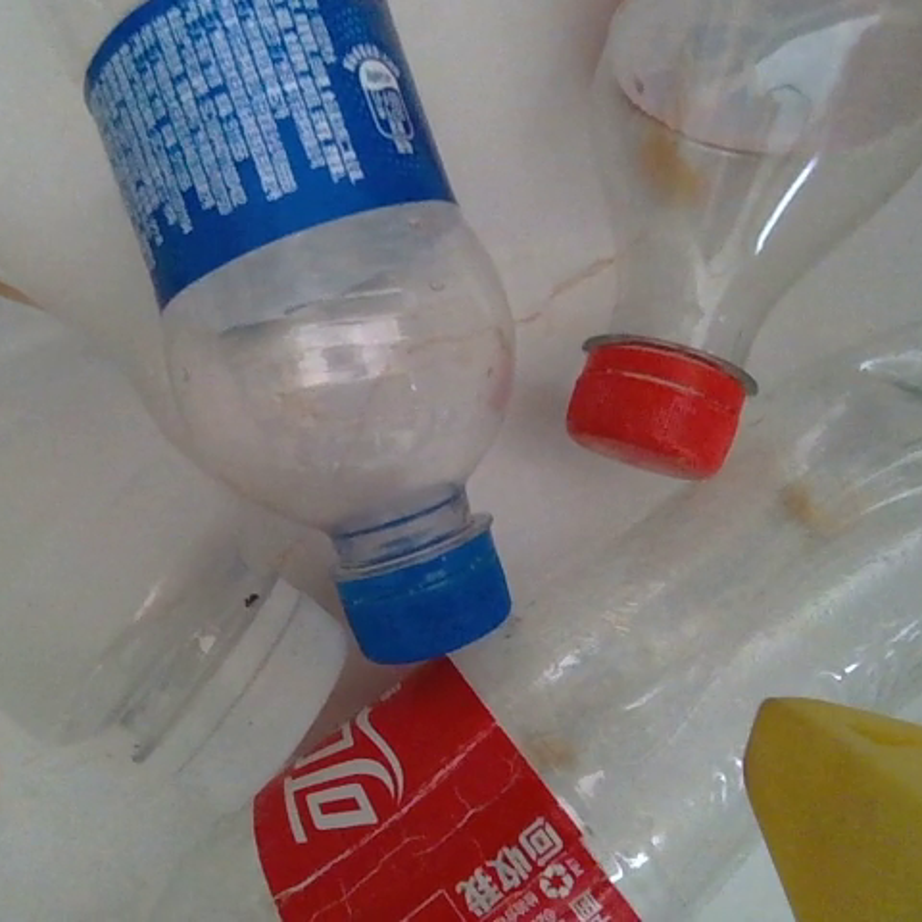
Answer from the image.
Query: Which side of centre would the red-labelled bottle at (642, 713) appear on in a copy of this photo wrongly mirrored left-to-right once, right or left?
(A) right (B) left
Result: (B)
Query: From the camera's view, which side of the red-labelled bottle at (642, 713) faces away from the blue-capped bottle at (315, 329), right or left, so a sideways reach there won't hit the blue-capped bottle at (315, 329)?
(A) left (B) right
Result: (B)
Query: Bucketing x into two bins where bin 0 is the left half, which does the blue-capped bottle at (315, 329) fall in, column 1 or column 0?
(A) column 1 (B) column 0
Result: (B)
